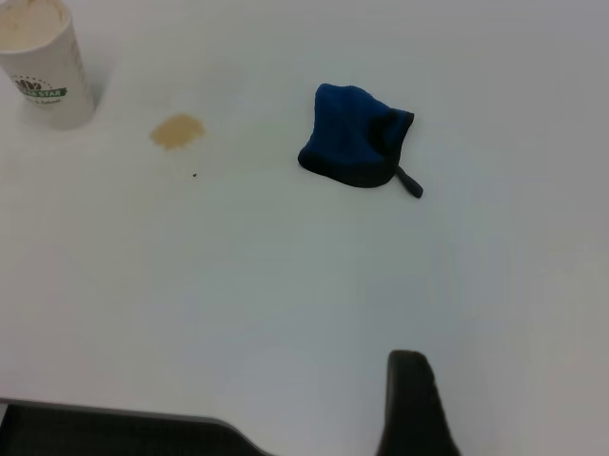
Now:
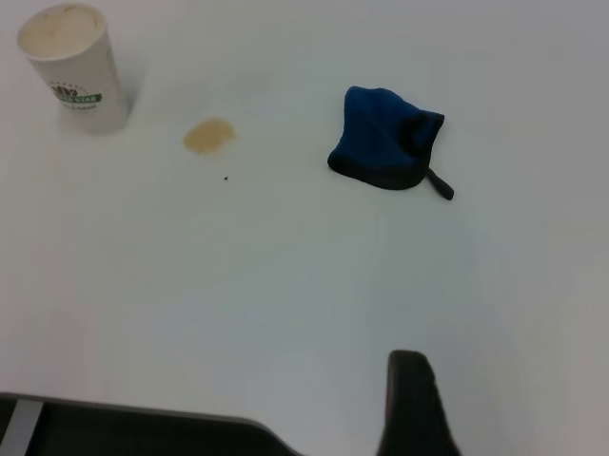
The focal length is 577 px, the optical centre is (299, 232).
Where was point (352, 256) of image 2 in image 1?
[323, 254]
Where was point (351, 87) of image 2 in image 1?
[322, 85]
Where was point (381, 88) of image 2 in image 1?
[351, 86]
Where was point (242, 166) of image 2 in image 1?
[211, 163]
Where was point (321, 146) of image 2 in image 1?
[291, 144]
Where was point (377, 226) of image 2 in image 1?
[347, 224]
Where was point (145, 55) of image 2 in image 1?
[112, 49]
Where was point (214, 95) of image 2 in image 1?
[183, 90]
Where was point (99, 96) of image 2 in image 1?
[64, 90]
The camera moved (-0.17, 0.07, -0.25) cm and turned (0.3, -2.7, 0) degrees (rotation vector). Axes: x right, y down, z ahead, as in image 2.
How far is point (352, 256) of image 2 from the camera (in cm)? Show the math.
In image 1: (323, 254)
Lens distortion: small
Without the rotation = (323, 254) rotated by (-0.3, 2.7, 0) degrees = (350, 257)
Parallax in x = 350 - 352 = -2 px, too small to triangulate
Estimated depth ≈ 53.7 cm
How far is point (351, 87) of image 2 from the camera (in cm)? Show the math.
In image 1: (322, 85)
Lens distortion: small
Without the rotation = (322, 85) rotated by (-0.3, 2.7, 0) degrees = (349, 88)
Parallax in x = 349 - 351 = -2 px, too small to triangulate
Estimated depth ≈ 64.6 cm
